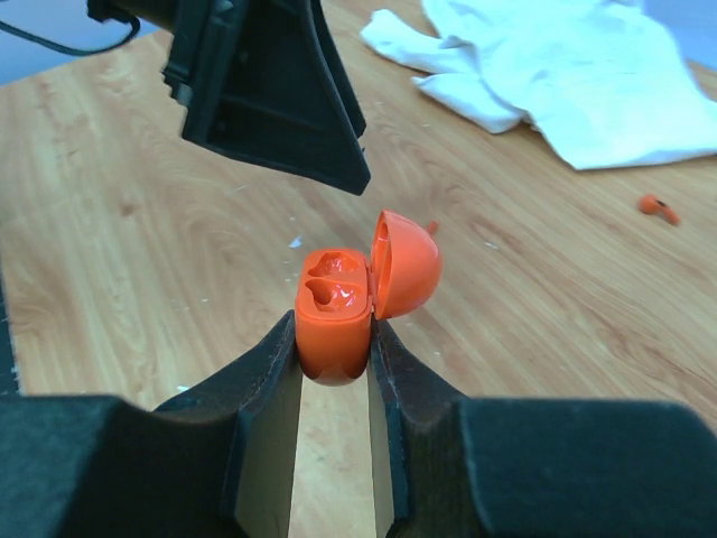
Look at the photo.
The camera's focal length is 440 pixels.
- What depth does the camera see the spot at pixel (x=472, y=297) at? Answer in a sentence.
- The camera is separated from the spot at pixel (x=472, y=297) by 32.2 centimetres.
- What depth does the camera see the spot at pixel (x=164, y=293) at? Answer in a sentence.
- The camera is separated from the spot at pixel (x=164, y=293) by 34.8 centimetres.
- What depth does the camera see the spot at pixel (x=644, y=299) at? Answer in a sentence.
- The camera is separated from the spot at pixel (x=644, y=299) by 30.9 centimetres.
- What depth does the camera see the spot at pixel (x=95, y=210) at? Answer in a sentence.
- The camera is separated from the spot at pixel (x=95, y=210) by 41.3 centimetres.
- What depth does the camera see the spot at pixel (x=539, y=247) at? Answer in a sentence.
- The camera is separated from the spot at pixel (x=539, y=247) by 34.4 centimetres.
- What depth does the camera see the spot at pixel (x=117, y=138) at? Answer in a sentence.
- The camera is separated from the spot at pixel (x=117, y=138) by 47.9 centimetres.
